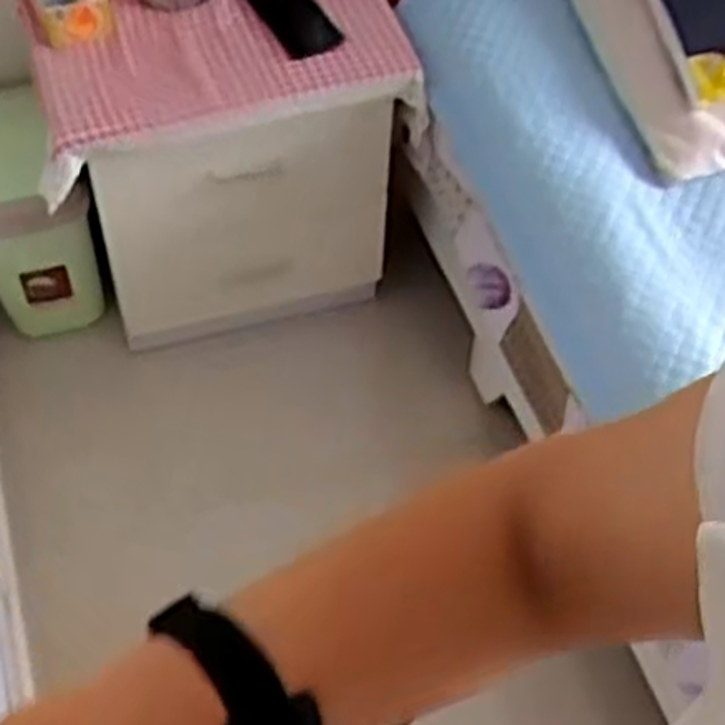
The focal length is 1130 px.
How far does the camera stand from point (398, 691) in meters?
0.397

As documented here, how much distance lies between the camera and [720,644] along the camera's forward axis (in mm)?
224

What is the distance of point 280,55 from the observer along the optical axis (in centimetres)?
147.1

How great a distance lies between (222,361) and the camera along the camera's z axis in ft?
5.861

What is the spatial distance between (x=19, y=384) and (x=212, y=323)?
0.306 m

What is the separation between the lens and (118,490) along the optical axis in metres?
1.759

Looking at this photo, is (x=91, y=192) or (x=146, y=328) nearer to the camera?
(x=91, y=192)

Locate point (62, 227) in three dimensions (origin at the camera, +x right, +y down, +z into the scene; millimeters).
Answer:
(-415, -185, 1555)

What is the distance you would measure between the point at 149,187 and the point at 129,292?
0.214 metres

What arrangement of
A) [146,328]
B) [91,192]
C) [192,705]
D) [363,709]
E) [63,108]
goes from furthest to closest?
1. [146,328]
2. [91,192]
3. [63,108]
4. [363,709]
5. [192,705]

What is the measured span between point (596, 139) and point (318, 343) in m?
0.565

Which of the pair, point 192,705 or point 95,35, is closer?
point 192,705

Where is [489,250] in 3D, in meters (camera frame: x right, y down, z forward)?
(0.160, -0.142, 1.470)

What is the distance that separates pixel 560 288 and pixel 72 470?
81.4 cm

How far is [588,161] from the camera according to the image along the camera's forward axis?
4.612 ft

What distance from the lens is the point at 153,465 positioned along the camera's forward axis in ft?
5.849

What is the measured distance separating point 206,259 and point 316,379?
0.294 meters

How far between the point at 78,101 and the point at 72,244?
0.941 ft

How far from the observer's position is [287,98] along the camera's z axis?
142.6cm

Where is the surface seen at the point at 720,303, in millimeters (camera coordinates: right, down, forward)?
(402, -65, 1300)

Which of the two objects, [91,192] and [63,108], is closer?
[63,108]

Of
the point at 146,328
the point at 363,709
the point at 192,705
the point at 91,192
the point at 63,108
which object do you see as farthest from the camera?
the point at 146,328

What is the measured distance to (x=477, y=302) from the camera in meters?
1.474
